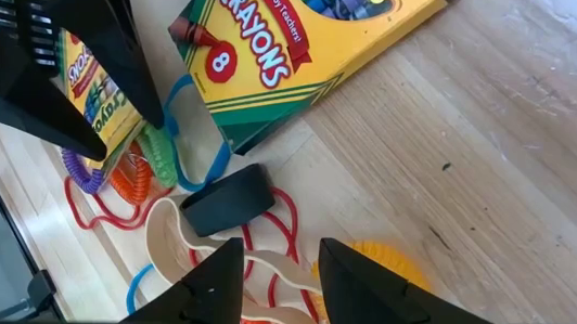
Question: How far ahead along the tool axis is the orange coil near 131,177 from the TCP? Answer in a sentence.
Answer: Measured along the approach axis, the fingertips are short of the orange coil near 131,177 by 11.4 centimeters.

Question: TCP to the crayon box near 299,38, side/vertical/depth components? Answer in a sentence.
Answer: The three-part move needed to put the fingertips on the crayon box near 299,38 is 0.8 centimeters to the right, 6.3 centimeters up and 4.7 centimeters forward.

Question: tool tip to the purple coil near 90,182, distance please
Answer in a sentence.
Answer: The purple coil near 90,182 is located 19.0 centimeters from the end effector's fingertips.

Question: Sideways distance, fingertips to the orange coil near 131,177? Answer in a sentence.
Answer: In the left-right direction, the orange coil near 131,177 is displaced from the claw by 8.4 centimeters to the left.

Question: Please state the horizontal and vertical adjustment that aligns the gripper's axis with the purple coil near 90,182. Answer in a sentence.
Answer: The alignment correction needed for the purple coil near 90,182 in the gripper's own frame is 12.4 centimeters to the left and 2.7 centimeters down.

